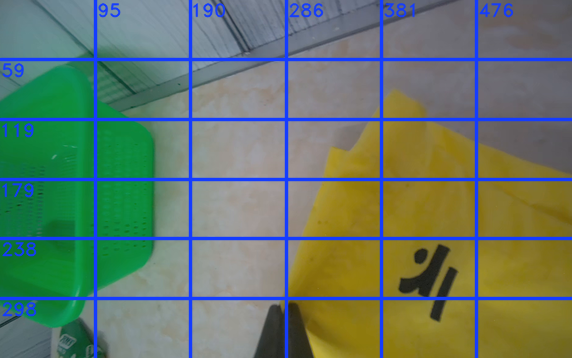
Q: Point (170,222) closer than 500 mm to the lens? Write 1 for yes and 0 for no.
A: 1
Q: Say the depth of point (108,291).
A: 326 mm
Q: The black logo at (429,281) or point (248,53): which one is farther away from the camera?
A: point (248,53)
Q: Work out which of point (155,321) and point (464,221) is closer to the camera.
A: point (464,221)
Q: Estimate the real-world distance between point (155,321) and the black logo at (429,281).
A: 340 mm
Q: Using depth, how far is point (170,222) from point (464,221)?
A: 314 mm
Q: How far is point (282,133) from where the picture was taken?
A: 224 mm
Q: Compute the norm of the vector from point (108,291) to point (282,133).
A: 371 mm
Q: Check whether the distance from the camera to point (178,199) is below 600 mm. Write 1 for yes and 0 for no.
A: 1
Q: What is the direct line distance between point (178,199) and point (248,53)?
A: 194 mm
